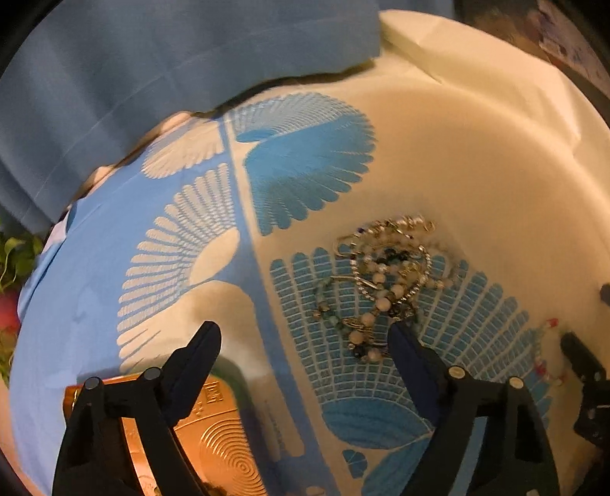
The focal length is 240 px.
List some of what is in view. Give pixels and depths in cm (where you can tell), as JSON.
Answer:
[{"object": "blue-and-cream patterned cloth", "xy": [306, 171], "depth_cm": 20.7}, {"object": "copper tray", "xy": [214, 441], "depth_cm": 10.2}, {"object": "potted plant", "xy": [12, 263]}]

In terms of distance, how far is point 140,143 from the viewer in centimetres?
34.0

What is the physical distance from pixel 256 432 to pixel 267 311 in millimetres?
79

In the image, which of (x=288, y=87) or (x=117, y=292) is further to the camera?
(x=288, y=87)

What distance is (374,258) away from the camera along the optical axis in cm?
14.9

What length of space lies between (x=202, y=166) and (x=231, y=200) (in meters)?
0.089

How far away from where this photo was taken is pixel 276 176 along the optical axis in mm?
212

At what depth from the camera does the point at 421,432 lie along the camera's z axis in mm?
89

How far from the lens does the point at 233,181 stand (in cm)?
22.3

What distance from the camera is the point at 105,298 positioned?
0.188 metres

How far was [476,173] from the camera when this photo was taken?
0.170 metres

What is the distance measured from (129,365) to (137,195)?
0.230 metres

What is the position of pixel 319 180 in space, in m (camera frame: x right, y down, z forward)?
(0.012, -0.058, 0.197)

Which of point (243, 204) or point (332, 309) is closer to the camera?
point (332, 309)

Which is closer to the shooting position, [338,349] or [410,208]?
[338,349]

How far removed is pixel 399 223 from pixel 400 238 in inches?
0.48

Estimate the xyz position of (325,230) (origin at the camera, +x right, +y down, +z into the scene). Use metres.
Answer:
(0.015, -0.012, 0.169)

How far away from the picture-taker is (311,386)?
118 mm
